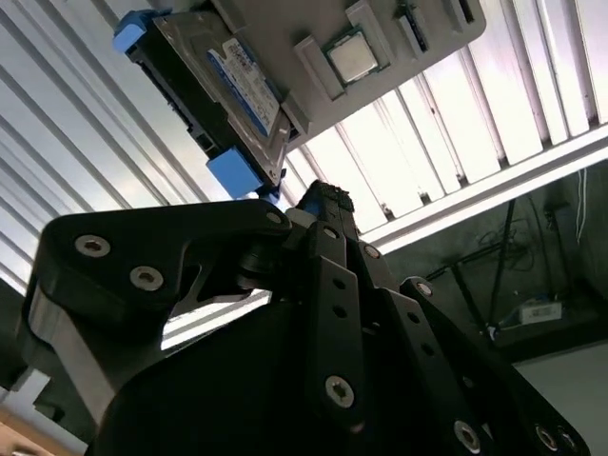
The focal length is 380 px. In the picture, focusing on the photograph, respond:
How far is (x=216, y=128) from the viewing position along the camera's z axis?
19.7 cm

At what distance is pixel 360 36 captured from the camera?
292 millimetres

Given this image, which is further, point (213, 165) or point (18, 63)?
point (18, 63)

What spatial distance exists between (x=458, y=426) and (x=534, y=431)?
0.079 ft

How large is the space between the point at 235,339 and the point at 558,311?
5.954 feet

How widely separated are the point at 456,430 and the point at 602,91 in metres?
0.38

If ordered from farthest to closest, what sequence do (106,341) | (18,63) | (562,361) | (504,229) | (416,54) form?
(562,361) → (504,229) → (18,63) → (416,54) → (106,341)

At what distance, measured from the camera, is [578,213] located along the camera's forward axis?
1.29 metres

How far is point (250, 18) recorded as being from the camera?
29.9 centimetres

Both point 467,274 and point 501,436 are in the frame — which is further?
point 467,274

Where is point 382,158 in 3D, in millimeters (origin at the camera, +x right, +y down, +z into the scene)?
(76, -67, 367)

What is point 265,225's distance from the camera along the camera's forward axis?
0.350ft

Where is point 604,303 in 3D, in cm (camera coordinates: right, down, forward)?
(118.4, 29.6, 147.4)

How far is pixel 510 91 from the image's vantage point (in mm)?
328

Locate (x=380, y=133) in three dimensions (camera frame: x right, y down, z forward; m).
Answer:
(0.071, -0.088, 0.353)

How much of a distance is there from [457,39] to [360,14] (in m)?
0.08

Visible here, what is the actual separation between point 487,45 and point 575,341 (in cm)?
164.9

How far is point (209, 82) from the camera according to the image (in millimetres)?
193

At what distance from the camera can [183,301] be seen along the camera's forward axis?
0.09 m

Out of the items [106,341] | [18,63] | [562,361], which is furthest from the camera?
[562,361]

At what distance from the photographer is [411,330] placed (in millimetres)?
88

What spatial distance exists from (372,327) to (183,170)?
1.078ft

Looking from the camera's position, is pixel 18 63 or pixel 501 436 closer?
pixel 501 436
